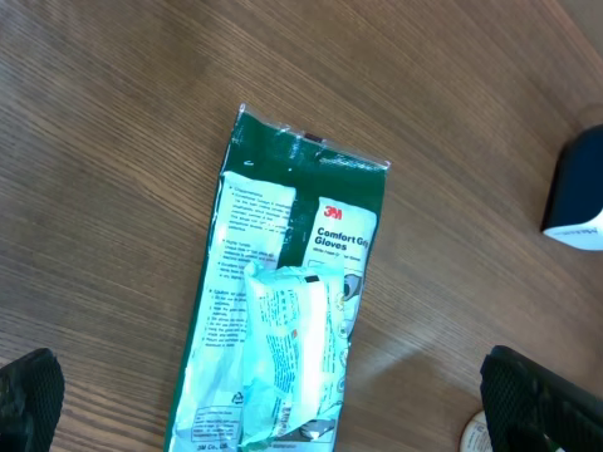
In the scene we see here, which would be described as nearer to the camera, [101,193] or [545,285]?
[101,193]

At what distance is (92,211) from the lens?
241 millimetres

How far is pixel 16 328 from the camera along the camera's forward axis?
224 mm

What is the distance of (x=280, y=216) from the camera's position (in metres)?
0.28

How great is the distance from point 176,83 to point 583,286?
1.558 ft

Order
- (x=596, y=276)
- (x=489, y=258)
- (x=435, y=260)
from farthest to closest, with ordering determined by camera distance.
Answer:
(x=596, y=276) → (x=489, y=258) → (x=435, y=260)

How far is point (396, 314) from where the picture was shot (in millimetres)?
351

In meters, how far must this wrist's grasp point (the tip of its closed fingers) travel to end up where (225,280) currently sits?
0.18

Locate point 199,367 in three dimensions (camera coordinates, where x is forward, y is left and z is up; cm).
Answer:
(26.0, 6.7, -9.2)

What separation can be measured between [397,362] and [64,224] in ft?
0.92

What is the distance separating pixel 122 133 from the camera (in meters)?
0.25

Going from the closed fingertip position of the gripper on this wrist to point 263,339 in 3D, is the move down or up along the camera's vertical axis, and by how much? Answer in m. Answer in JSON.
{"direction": "down", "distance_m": 0.038}

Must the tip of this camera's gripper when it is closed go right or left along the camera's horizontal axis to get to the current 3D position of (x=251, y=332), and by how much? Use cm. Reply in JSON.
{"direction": "left", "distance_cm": 2.5}

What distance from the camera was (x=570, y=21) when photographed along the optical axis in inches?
17.53

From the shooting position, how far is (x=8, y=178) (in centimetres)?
22.0

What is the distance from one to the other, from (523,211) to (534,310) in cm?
10.4

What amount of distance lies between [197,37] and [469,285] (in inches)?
12.33

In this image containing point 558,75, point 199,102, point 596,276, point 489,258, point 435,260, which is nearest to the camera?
point 199,102

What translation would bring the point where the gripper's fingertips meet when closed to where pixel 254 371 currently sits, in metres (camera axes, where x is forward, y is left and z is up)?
(0.175, 0.024, -0.063)

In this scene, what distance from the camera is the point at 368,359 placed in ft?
1.11

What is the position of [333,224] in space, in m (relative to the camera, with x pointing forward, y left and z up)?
(0.302, -0.023, 0.001)

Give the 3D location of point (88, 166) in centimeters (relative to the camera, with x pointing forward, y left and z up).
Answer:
(23.9, 12.9, 3.6)

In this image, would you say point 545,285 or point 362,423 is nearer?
point 362,423

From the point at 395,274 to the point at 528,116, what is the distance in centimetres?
22.2

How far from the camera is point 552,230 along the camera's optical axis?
425 millimetres

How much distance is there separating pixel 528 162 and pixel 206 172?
12.91 inches

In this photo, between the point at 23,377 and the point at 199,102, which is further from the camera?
the point at 199,102
